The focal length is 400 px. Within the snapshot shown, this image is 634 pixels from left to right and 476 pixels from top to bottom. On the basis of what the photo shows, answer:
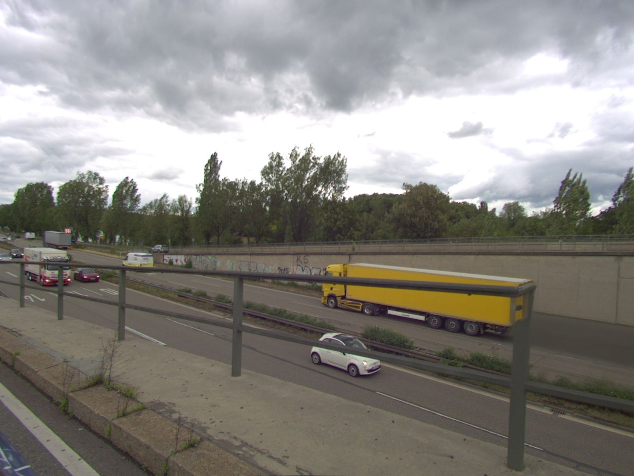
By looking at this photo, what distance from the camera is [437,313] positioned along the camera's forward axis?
28583mm

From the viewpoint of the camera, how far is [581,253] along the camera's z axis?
93.0ft

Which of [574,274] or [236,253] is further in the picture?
[236,253]

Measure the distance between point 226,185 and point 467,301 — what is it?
49285mm

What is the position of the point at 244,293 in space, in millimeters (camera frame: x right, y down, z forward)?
(-7760, 5744, 42121)

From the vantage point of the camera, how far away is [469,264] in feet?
109

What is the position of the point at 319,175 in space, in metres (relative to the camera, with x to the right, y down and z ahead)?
(0.27, -9.72, 62.84)

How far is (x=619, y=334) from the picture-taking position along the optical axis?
1063 inches

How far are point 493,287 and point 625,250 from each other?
557 inches

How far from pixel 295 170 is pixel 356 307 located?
119ft

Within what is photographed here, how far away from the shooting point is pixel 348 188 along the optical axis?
70.5m

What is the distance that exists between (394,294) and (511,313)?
8388 millimetres

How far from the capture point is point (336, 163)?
6826 cm

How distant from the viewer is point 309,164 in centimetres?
6292

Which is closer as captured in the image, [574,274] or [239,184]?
[574,274]

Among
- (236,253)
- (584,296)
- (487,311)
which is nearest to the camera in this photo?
(487,311)

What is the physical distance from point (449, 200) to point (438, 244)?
22.7ft

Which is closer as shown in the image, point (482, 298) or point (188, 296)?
point (482, 298)

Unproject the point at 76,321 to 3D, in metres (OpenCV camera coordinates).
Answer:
(-16.30, 5.53, 26.26)

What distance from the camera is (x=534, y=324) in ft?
80.9

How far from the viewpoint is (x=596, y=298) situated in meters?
27.8

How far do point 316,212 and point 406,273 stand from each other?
36.1 meters

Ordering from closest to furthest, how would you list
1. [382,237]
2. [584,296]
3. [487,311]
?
[487,311], [584,296], [382,237]
